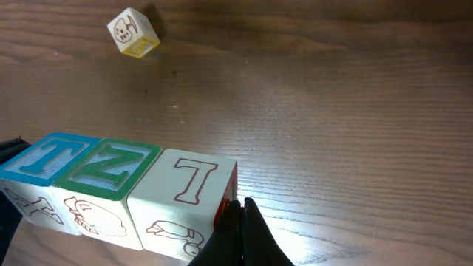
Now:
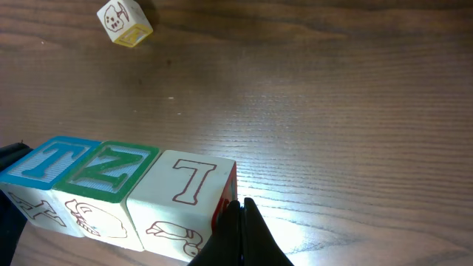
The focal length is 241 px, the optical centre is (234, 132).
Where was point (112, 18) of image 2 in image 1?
[122, 30]
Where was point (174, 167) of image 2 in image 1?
[175, 166]
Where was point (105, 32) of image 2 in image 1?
[114, 44]
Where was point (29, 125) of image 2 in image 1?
[38, 133]
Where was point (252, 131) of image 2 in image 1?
[254, 139]
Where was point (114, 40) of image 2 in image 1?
[122, 50]
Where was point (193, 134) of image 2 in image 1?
[196, 143]
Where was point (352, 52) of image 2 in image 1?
[352, 62]
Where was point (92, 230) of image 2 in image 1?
[90, 228]
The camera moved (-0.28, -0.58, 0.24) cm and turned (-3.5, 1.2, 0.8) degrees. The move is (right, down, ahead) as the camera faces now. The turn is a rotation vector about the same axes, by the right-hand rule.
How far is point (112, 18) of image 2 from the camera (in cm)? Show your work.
Same point in image 1: (122, 30)
Lens distortion: small
Without the rotation = (122, 30) rotated by (3.5, -1.2, -0.8) degrees = (111, 13)
Shift in y = 13 - 18 = -5 px, too small to triangulate
Depth: about 21.0 cm
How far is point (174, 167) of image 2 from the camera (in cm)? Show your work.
Same point in image 1: (175, 166)
Lens distortion: small
Without the rotation = (175, 166) rotated by (3.5, -1.2, -0.8) degrees = (170, 152)
Shift in y = 152 - 167 = -15 px
Pixels from centre = 152 - 132 = 20 px
Depth = (focal length * move down - pixels from centre * move ahead) / shift = (241 * (-0.58) - 20 * 0.24) / (-15) = (-139.78 - 4.8) / (-15) = -144.58 / (-15) = 9.6 cm
